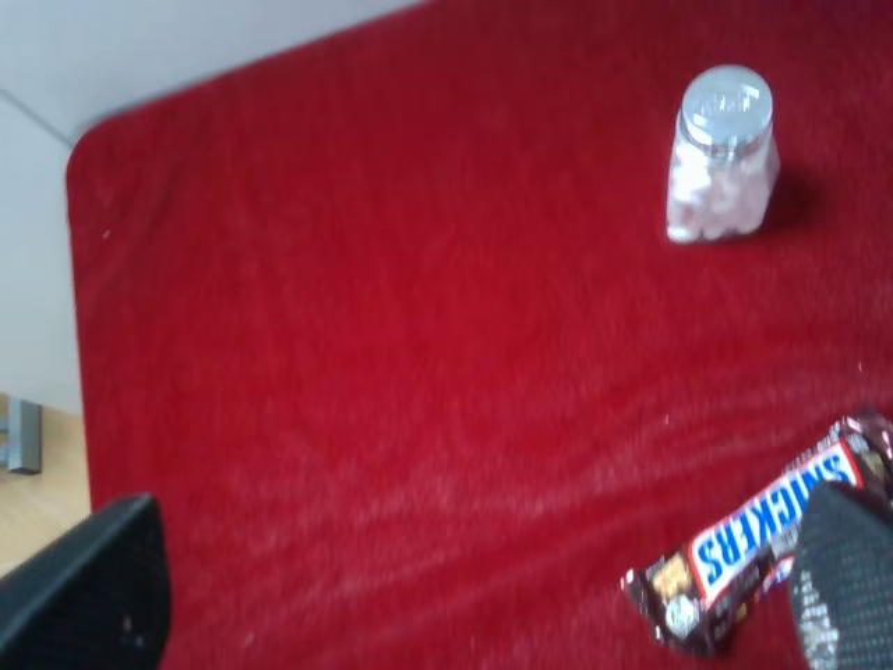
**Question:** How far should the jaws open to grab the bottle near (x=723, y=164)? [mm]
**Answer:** 40

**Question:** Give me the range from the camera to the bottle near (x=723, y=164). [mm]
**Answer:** 314

